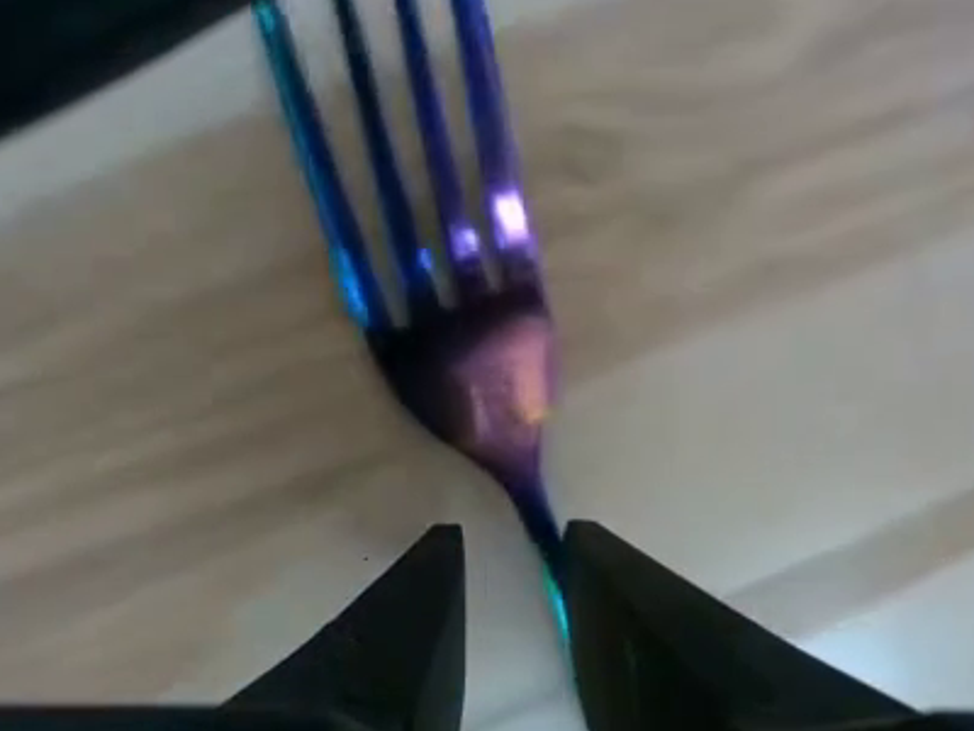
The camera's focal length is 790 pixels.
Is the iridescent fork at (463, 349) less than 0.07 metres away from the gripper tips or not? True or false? true
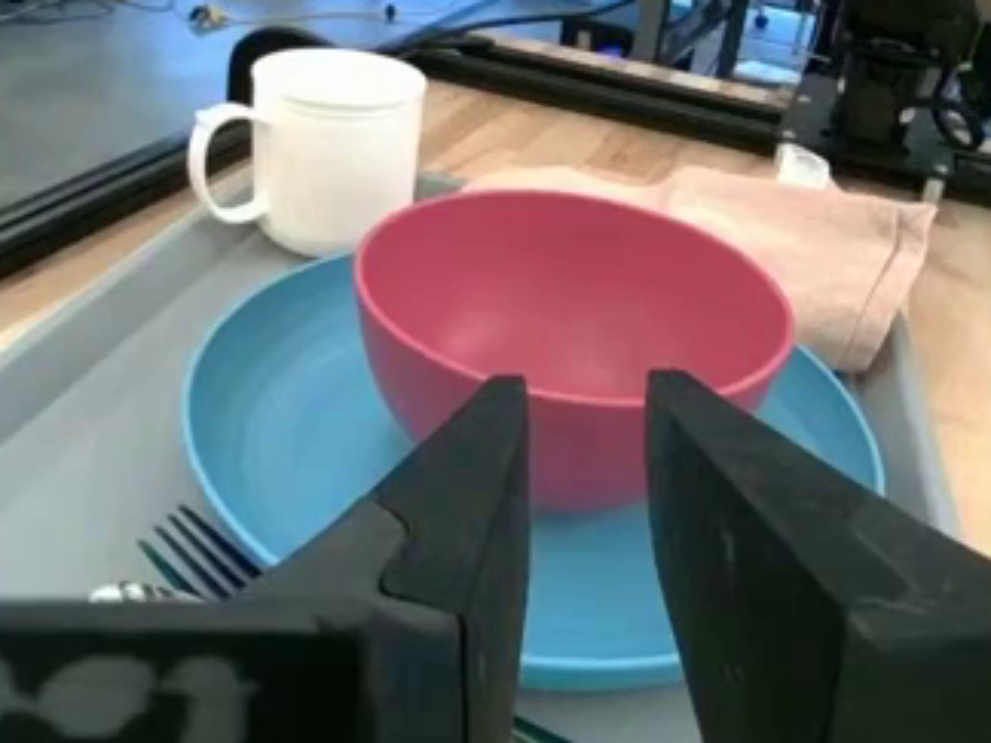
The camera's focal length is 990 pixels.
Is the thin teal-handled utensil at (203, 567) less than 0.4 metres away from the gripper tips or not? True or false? true
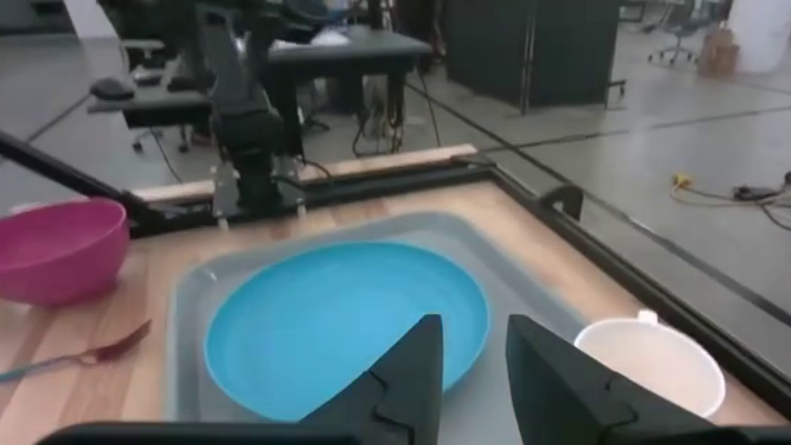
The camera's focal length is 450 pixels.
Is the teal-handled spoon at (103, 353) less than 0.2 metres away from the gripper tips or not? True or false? false
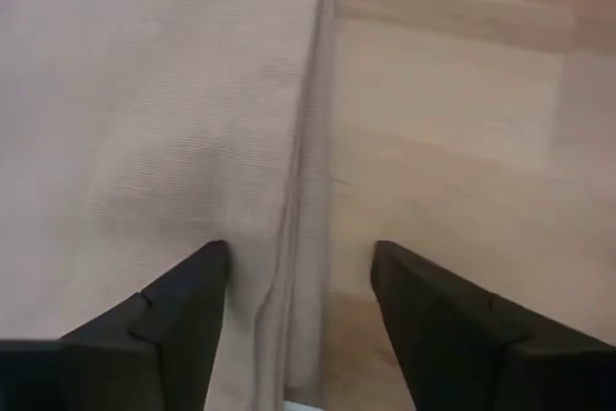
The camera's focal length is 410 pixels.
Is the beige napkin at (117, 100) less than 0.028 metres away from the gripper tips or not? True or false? false
